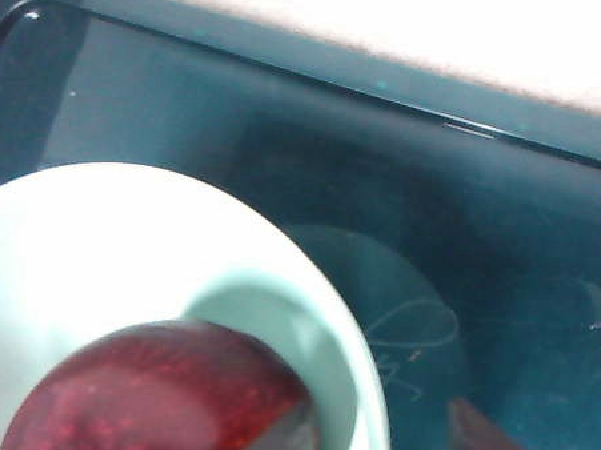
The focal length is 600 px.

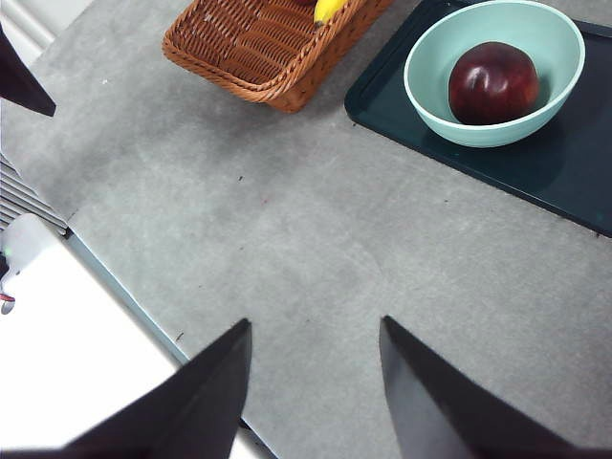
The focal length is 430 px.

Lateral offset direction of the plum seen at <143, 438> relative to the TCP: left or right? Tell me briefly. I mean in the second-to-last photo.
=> My answer: left.
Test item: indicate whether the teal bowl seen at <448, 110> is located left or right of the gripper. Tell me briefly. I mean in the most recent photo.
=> The teal bowl seen at <448, 110>? right.
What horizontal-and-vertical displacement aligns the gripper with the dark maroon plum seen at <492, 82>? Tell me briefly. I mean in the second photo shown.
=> Just 12.5 centimetres right and 5.7 centimetres up.
